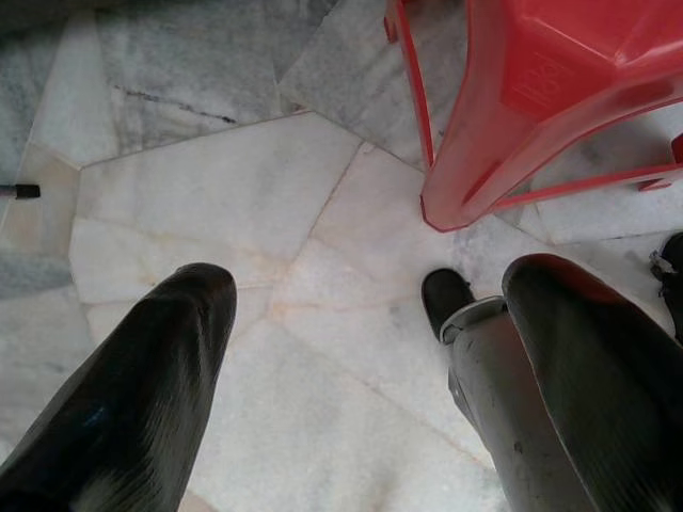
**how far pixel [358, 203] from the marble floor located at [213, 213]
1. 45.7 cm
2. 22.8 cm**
2.

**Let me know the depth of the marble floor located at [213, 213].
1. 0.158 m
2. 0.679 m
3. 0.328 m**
2.

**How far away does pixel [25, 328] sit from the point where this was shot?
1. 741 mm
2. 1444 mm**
1.

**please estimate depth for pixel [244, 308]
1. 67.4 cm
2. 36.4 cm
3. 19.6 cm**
1.

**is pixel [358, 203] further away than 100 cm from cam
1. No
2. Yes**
1.

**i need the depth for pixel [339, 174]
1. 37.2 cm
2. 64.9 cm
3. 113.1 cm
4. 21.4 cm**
2.

